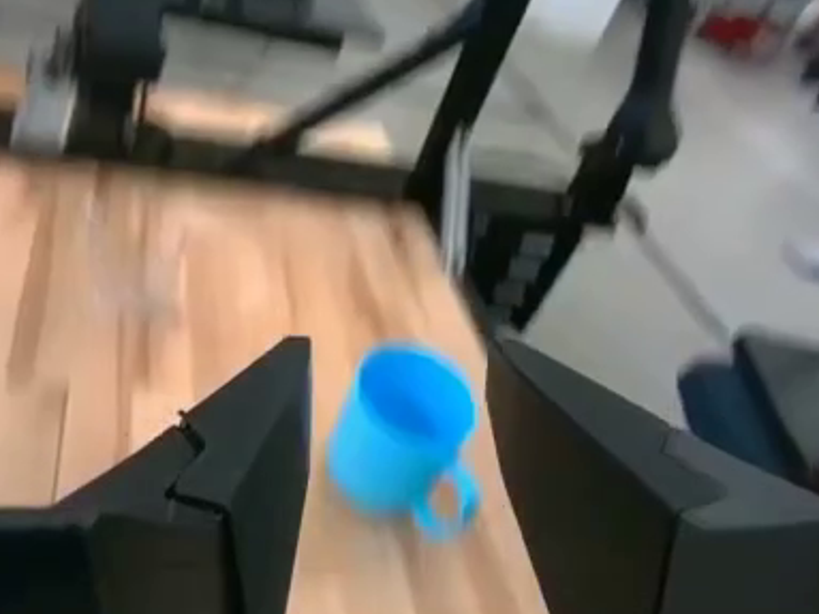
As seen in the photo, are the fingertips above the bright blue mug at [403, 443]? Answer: yes
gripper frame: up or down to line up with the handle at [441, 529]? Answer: down
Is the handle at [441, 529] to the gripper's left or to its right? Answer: right
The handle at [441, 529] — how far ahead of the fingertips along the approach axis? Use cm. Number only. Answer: 29.4
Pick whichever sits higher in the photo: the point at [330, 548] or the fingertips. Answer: the fingertips
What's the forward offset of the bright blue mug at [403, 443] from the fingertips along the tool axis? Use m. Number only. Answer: 0.264
